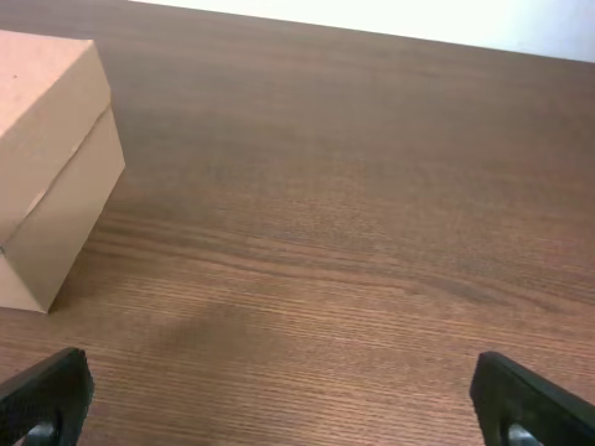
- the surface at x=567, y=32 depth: 54 cm
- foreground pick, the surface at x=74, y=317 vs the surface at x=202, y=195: The surface at x=74, y=317
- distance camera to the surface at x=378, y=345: 24 cm
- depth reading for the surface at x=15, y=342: 21 cm
